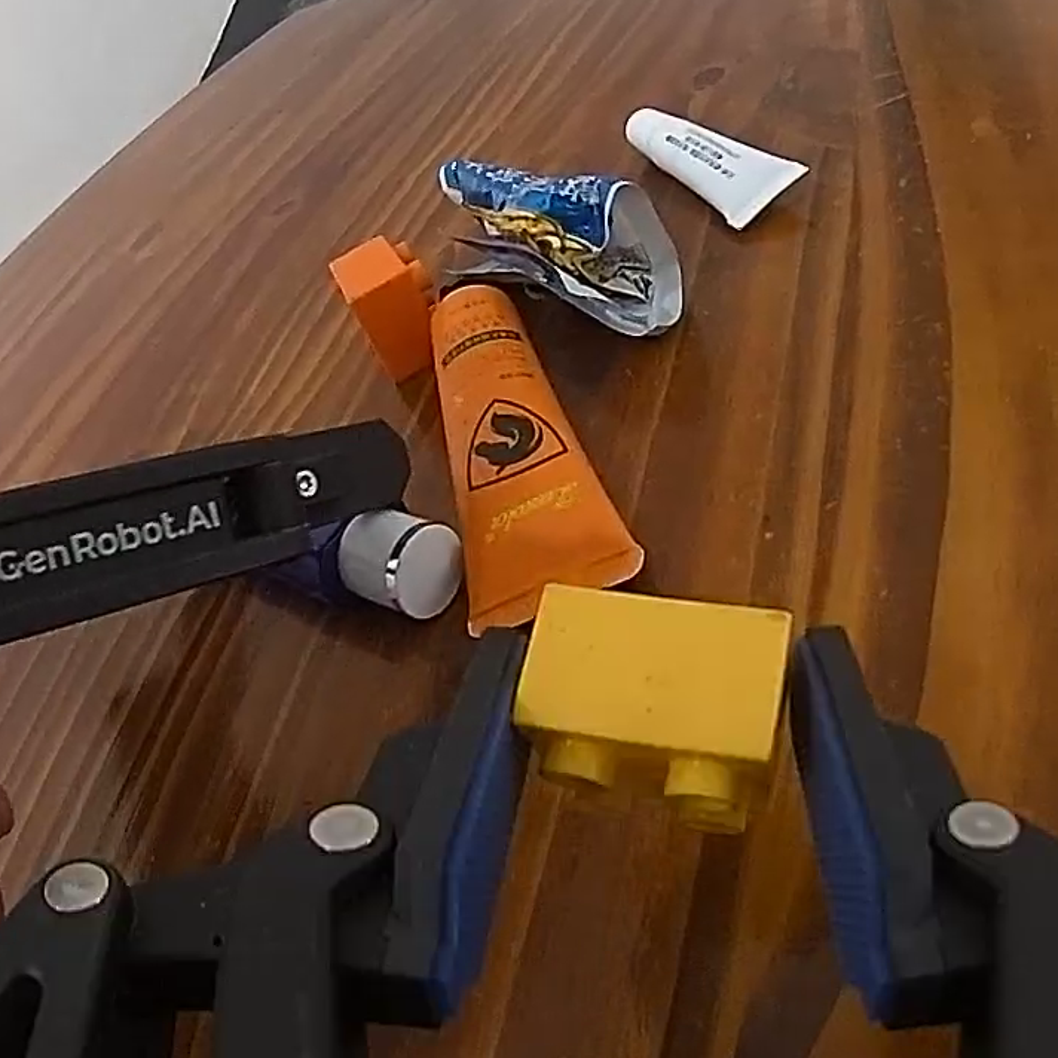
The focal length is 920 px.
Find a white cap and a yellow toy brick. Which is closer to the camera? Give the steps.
White cap: pixel (398, 562), depth ≈ 18.1 cm
Yellow toy brick: pixel (663, 696), depth ≈ 10.4 cm
Depths: 10.4 < 18.1
Closer to the camera: yellow toy brick
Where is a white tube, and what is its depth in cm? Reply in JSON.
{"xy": [737, 180], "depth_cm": 27.1}
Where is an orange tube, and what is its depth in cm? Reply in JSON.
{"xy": [540, 522], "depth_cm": 18.7}
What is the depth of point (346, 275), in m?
0.25
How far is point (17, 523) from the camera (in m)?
0.10
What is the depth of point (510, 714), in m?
0.10
